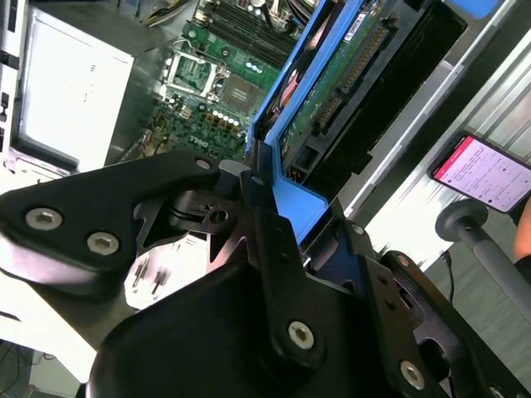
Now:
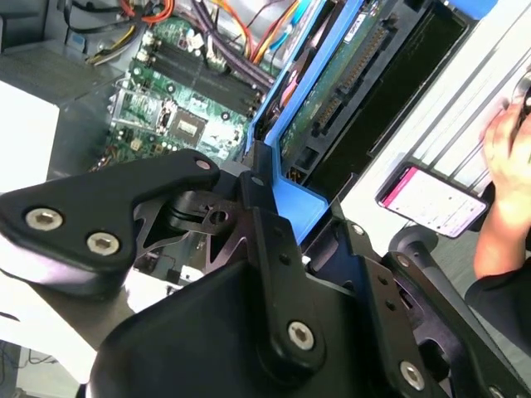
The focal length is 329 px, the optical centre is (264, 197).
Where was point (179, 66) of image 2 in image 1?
[236, 28]
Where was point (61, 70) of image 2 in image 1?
[123, 26]
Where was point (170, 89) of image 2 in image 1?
[225, 53]
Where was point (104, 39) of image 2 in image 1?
[157, 1]
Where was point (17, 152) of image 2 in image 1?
[84, 108]
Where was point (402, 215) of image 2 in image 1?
[454, 189]
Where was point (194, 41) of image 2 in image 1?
[255, 0]
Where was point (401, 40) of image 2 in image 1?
moved
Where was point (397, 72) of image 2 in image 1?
moved
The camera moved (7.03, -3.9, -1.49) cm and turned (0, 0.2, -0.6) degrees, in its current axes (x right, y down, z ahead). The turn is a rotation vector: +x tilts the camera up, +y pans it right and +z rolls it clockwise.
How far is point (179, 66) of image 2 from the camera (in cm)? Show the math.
Same point in image 1: (236, 28)
Lens distortion: small
Corrected for the turn = (236, 28) rotated by (0, -0.2, 0.6) degrees = (237, 28)
Shift in x = 237 - 179 = 58 px
Pixels from centre = 237 - 264 = -27 px
Depth = (focal length * move right - pixels from centre * move ahead) / shift = (329 * 7.03 - (-27) * (-1.49)) / 58 = (2312.87 - 40.23) / 58 = 2272.64 / 58 = 39.2 cm
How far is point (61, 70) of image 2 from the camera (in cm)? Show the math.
Same point in image 1: (123, 26)
Lens distortion: small
Corrected for the turn = (123, 26) rotated by (0, -0.2, 0.6) degrees = (123, 24)
Shift in x = 123 - 61 = 62 px
Pixels from centre = 123 - 264 = -141 px
Depth = (focal length * move right - pixels from centre * move ahead) / shift = (329 * 7.03 - (-141) * (-1.49)) / 62 = (2312.87 - 210.09) / 62 = 2102.78 / 62 = 33.9 cm
